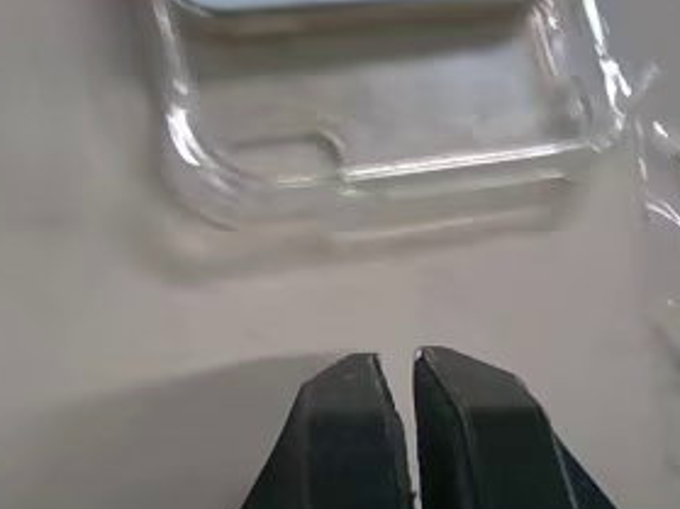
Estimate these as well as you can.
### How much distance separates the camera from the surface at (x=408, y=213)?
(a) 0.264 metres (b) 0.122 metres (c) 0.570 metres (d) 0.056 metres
b

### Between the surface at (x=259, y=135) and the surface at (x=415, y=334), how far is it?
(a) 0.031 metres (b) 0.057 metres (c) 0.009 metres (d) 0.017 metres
a

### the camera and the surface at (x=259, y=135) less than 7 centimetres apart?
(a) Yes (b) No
b

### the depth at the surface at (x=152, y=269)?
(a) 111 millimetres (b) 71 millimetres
a

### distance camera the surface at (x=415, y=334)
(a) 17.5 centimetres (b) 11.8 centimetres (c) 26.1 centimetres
b

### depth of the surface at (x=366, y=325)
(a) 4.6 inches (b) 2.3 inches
a

